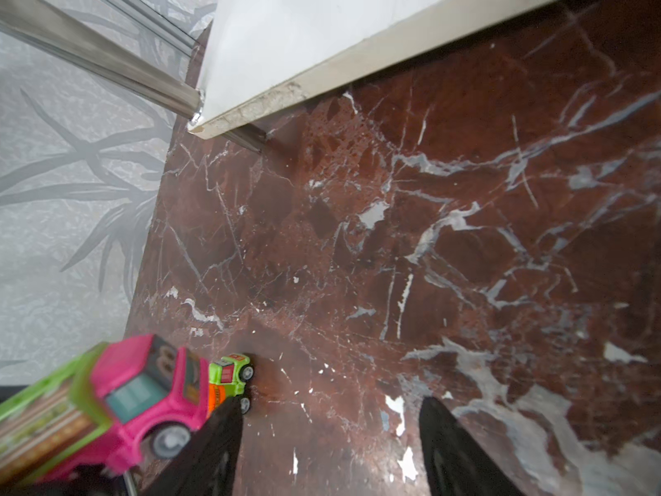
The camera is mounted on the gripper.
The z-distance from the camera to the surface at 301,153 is 242 mm.
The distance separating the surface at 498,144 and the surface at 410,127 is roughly 53 mm.
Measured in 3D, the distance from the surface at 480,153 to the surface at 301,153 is 147 mm.
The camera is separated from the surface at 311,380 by 185 mm.
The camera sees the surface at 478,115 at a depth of 143 mm.
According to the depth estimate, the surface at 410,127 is 170 mm from the camera.
